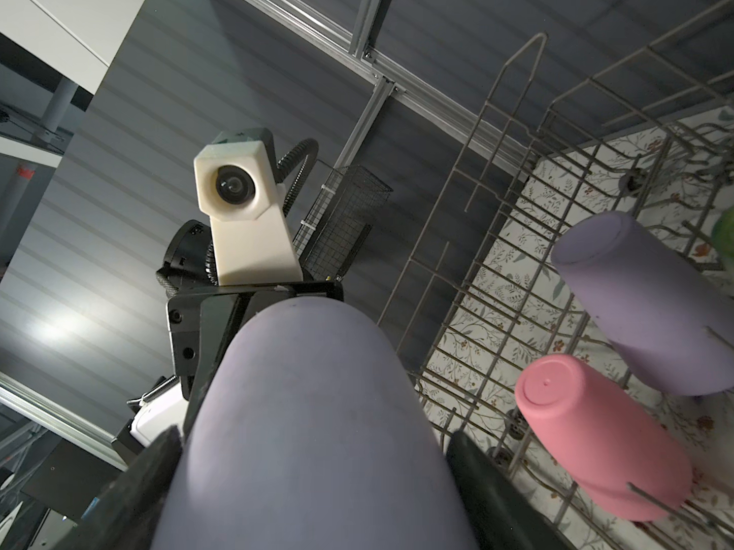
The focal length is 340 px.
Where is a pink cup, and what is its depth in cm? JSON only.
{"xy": [591, 424], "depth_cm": 24.2}
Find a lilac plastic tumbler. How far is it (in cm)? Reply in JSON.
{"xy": [652, 304], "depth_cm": 24.2}
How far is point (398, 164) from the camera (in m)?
0.808
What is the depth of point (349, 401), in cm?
8.0
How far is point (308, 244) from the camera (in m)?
0.774
